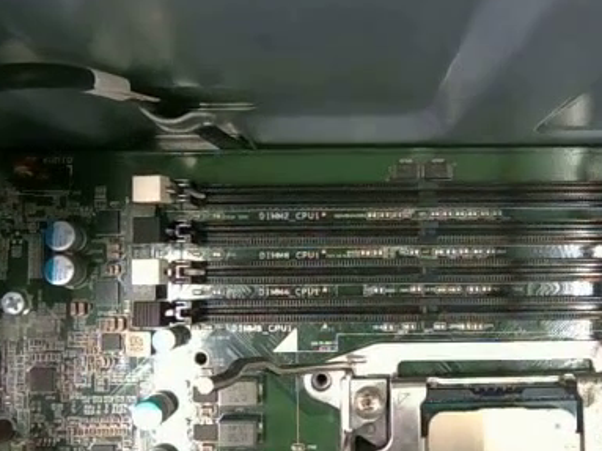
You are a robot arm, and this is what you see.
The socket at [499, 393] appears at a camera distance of 15.8 cm.
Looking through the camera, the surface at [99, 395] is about 17.1 cm away.
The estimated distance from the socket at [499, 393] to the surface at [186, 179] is 9.9 cm.
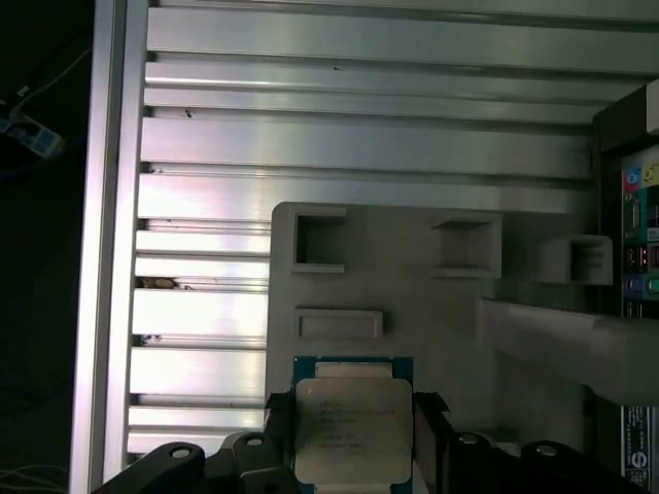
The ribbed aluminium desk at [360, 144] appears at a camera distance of 28.7 cm.
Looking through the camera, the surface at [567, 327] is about 17.3 cm away.
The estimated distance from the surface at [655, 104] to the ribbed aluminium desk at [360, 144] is 17.4 cm.
